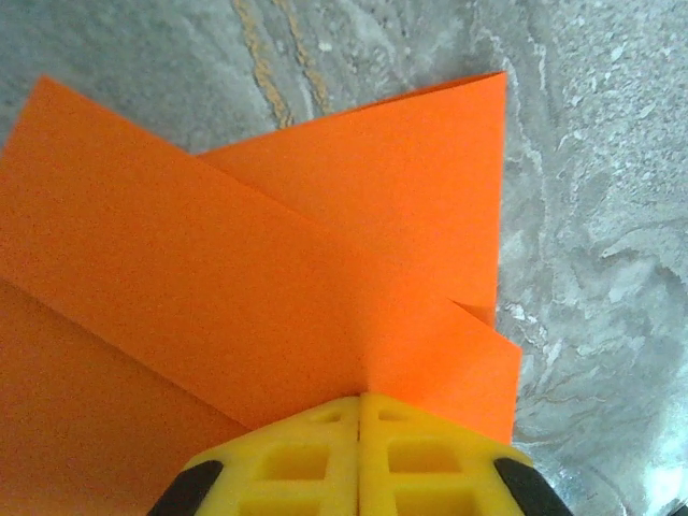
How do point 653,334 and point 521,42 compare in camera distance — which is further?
point 653,334

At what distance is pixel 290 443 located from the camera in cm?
7.0

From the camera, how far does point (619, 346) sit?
156mm

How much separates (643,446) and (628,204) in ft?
0.626

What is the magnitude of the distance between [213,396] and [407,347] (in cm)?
3.9

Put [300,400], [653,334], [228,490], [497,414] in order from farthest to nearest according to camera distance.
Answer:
[653,334], [497,414], [300,400], [228,490]

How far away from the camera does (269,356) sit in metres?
0.072

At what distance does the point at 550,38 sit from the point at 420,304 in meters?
0.056

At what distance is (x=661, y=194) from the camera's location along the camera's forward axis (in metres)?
0.124

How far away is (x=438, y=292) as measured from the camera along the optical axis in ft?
0.283

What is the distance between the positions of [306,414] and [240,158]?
0.158 feet

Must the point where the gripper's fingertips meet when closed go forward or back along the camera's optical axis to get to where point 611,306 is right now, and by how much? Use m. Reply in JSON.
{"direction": "forward", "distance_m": 0.045}

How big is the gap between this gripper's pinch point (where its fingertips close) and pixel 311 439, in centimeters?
2.5

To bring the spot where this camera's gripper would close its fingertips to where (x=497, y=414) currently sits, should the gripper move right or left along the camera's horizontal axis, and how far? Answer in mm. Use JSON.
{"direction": "right", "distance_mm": 40}

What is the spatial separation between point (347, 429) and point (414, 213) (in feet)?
0.129

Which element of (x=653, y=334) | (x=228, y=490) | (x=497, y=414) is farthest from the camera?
(x=653, y=334)

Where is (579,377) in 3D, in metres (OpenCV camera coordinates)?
(0.082, 0.042, 0.149)

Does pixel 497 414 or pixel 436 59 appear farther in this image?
pixel 497 414

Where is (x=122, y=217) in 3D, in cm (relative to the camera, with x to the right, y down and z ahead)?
(-2.9, -0.5, 5.3)

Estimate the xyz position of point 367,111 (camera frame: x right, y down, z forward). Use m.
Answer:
(0.003, -0.022, 0.064)

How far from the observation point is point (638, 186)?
116 mm

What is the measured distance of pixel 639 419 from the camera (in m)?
0.209

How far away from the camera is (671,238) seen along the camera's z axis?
14.0cm

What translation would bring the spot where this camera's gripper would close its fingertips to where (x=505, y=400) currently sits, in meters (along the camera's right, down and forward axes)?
(0.042, 0.004, 0.023)

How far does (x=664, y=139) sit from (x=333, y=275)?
0.103 m

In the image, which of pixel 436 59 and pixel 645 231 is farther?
pixel 645 231

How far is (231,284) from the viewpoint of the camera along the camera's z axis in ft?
0.209
